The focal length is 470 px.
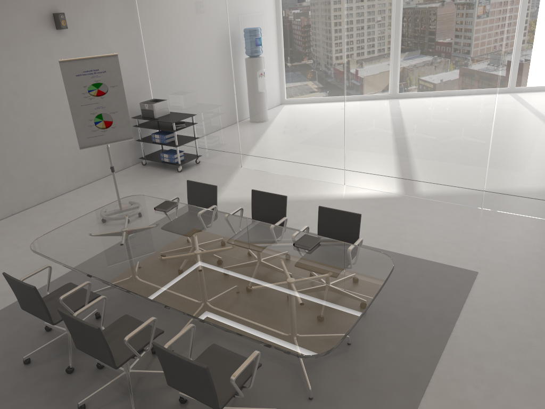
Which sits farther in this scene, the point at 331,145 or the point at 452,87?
the point at 331,145

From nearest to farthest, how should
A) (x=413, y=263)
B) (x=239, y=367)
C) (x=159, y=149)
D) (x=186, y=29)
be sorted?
(x=239, y=367) < (x=413, y=263) < (x=186, y=29) < (x=159, y=149)

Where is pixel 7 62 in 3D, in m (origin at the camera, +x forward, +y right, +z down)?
(6.24, -3.51, -1.87)

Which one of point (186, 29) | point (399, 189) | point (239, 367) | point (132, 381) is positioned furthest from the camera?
point (186, 29)

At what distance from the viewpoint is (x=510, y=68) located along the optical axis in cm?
517

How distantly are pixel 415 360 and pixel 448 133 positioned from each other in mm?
3190

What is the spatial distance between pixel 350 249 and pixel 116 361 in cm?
192

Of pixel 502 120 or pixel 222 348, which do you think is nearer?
pixel 222 348

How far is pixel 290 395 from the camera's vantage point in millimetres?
3382

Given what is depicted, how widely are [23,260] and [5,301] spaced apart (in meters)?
0.82

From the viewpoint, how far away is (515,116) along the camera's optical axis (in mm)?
5325

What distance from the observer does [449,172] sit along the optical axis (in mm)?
5983

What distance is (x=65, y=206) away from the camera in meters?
6.83

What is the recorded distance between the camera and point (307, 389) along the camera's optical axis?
343 centimetres

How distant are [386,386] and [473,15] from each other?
4057 mm

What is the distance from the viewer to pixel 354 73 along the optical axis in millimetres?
6173

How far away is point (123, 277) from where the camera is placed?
142 inches

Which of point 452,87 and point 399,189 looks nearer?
point 452,87

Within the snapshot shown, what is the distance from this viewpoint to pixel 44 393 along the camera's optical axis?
355 centimetres

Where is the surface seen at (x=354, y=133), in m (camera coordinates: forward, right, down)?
(6.50, 1.13, -0.97)

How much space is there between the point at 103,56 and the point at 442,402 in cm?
499

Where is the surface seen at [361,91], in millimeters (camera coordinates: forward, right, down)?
(6214, 1167, -1489)

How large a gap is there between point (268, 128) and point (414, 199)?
8.05 feet
